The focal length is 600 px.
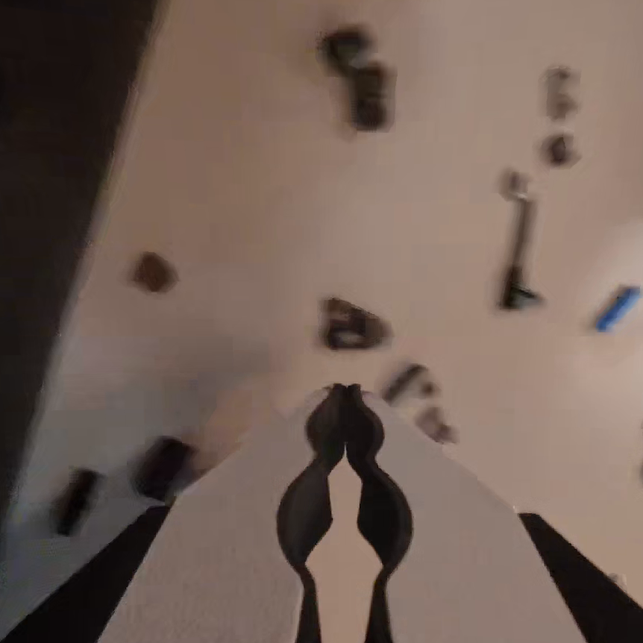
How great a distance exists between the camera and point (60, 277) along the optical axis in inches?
5.00

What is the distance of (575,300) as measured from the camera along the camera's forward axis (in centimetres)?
22.7

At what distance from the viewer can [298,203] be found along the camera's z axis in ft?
0.548

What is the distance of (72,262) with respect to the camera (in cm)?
12.9

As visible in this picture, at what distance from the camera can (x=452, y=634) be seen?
2.63 inches

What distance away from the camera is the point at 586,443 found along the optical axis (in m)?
0.238

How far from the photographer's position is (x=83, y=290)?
141 mm

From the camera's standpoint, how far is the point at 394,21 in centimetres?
17.8
